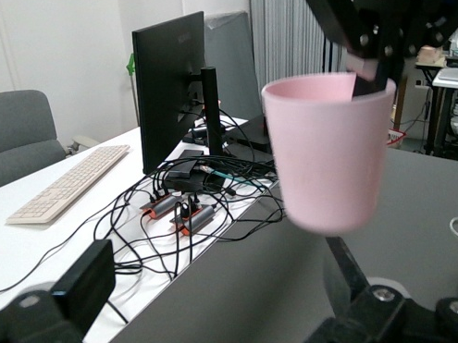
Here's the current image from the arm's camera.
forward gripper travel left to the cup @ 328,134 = 7.6 cm
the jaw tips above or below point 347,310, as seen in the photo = above
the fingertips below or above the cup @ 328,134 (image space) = below
